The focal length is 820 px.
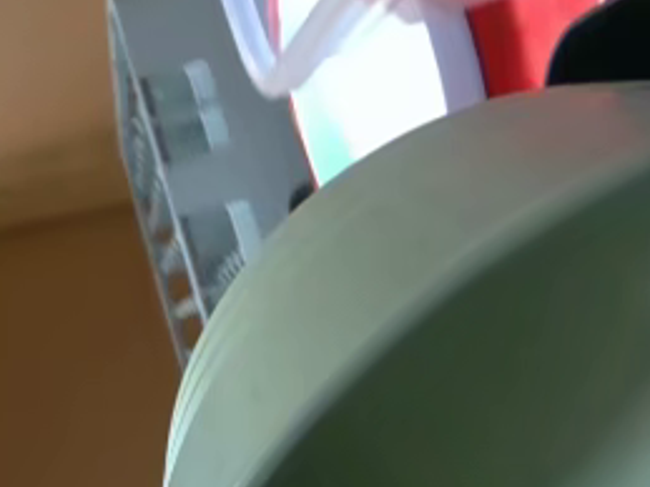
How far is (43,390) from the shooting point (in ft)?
3.511

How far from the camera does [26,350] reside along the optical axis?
3.536 ft

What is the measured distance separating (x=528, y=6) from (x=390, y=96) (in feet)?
0.261

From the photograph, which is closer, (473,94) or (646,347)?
(646,347)

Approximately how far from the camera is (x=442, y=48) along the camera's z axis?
0.286 m

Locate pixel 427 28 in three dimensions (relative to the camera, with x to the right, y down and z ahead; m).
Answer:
(0.033, -0.071, 0.283)

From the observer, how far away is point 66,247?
111.6cm

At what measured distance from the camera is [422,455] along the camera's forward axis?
5.41 inches

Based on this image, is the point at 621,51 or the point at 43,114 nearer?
the point at 621,51

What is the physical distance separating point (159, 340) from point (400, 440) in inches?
39.74

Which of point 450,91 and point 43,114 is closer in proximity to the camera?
point 450,91

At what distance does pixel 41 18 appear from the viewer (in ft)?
2.300

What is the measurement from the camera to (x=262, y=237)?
1.696 ft

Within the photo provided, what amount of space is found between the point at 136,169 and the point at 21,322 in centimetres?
33.5

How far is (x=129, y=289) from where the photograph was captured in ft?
3.666

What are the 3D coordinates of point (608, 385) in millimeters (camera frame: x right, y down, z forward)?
(46, 24, 147)

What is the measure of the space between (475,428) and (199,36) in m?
0.427

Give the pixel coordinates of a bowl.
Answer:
(470, 350)
